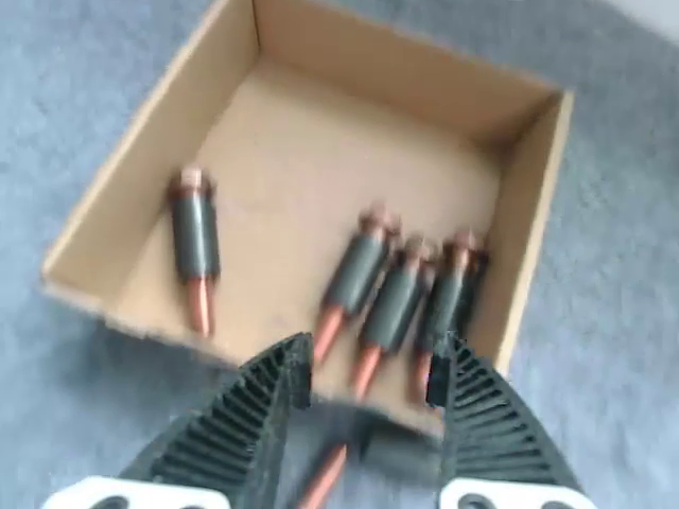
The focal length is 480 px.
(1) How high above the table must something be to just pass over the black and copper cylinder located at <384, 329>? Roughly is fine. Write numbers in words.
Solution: Eighteen millimetres
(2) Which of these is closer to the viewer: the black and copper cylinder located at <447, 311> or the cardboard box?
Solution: The black and copper cylinder
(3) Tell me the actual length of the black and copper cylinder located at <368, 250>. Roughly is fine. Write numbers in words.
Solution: Seventy-two millimetres
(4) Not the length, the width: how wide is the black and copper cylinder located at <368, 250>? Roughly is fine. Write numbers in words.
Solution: Seventeen millimetres
